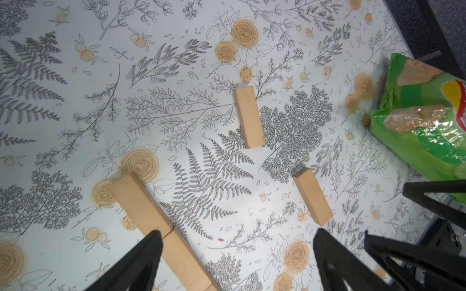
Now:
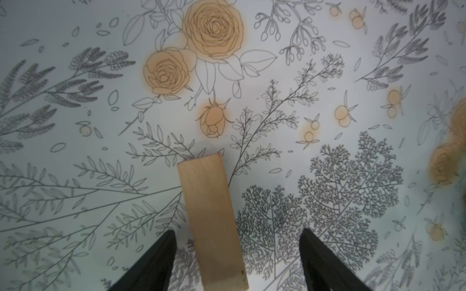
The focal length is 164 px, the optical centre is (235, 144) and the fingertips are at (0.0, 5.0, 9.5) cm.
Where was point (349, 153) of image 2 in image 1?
[307, 95]
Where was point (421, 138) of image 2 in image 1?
[340, 90]
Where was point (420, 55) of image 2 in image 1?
[339, 51]
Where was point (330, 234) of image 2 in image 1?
[299, 131]
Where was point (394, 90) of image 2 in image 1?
[327, 67]
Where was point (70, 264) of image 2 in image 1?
[186, 134]
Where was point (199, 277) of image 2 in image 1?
[242, 145]
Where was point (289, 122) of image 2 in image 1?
[279, 78]
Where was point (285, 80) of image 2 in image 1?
[277, 59]
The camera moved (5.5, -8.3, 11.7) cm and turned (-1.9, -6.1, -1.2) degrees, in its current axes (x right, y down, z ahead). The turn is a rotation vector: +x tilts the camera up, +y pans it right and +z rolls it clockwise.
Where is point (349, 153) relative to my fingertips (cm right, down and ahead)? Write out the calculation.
Same point in image 1: (307, 95)
Lens distortion: small, but non-square pixels can throw off triangulation
Estimated depth ≈ 11.9 cm
Right of the camera = (x - centre x) × depth / focal length = (349 - 235) × 11.9 / 164 = 8.3 cm
Down from the camera = (y - centre y) × depth / focal length = (153 - 144) × 11.9 / 164 = 0.7 cm
From the fingertips = (right, down, depth) - fingertips = (8.3, 0.7, 11.9) - (0.0, 5.0, 9.5) = (8.3, -4.3, 2.4) cm
Would the fingertips close on that exact spot? no
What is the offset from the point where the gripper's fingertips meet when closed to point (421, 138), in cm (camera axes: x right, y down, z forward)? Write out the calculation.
Same point in image 1: (340, 90)
Lens distortion: small, but non-square pixels can throw off triangulation
Estimated depth ≈ 12.8 cm
Right of the camera = (x - centre x) × depth / focal length = (421 - 235) × 12.8 / 164 = 14.5 cm
Down from the camera = (y - centre y) × depth / focal length = (138 - 144) × 12.8 / 164 = -0.5 cm
From the fingertips = (right, down, depth) - fingertips = (14.5, -0.5, 12.8) - (0.0, 5.0, 9.5) = (14.5, -5.5, 3.3) cm
Would the fingertips close on that exact spot? no
